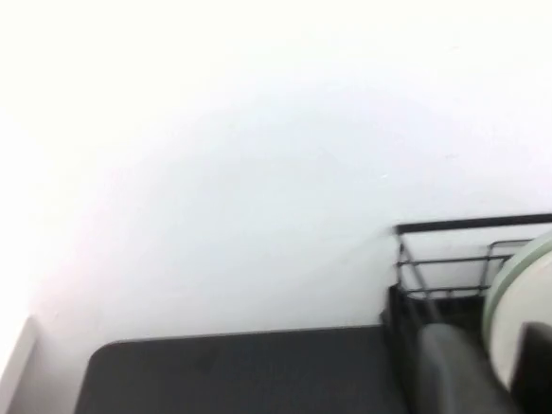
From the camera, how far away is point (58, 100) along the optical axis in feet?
1.824

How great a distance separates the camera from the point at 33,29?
52.2 cm

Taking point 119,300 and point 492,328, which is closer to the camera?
point 492,328

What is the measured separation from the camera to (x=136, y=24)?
52.5cm

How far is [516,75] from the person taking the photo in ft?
1.901

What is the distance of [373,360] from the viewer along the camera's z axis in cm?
66.0

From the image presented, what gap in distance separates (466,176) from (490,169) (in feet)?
0.088

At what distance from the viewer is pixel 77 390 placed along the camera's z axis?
756mm

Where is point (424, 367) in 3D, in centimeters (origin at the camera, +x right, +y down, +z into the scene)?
(2.8, 3.0, 10.8)

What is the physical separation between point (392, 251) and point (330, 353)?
141mm

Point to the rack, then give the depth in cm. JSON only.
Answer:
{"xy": [441, 225], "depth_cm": 66.1}

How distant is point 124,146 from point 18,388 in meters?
0.384

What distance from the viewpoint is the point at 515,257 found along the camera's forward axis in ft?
1.742

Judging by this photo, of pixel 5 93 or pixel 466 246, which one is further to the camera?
pixel 466 246

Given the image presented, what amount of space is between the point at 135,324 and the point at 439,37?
47.9 centimetres

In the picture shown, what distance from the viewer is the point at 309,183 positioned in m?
0.626

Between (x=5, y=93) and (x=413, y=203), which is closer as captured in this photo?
(x=5, y=93)

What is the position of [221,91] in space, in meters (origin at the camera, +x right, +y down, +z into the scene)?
(-0.054, -0.113, 0.563)
